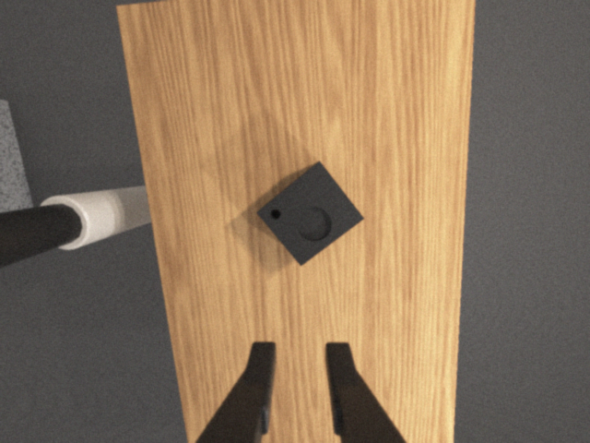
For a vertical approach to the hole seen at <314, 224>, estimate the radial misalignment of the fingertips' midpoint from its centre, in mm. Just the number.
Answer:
21
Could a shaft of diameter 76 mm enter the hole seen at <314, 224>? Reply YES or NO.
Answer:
NO
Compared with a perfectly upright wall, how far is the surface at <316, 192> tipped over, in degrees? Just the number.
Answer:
90
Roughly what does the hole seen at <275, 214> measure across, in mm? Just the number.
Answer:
15
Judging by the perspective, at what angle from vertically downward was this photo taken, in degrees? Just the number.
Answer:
11
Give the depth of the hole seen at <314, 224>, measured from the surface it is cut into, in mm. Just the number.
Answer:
7
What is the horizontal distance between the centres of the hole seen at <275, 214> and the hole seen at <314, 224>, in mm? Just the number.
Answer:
59
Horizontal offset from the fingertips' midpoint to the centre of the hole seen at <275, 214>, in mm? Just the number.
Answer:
44
